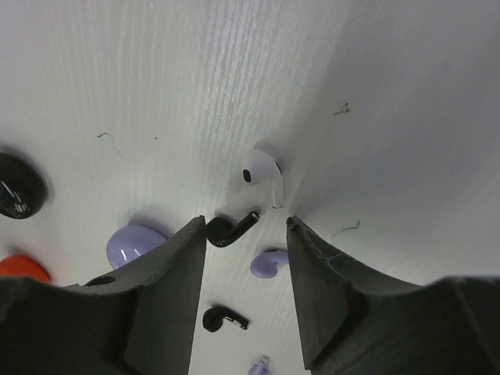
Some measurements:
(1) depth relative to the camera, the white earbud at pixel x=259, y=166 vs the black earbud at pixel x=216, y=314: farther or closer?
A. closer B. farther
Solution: A.
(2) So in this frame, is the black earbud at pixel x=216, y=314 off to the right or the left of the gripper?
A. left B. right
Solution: A.
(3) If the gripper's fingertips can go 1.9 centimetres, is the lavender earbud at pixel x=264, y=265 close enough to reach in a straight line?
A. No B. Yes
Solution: A.
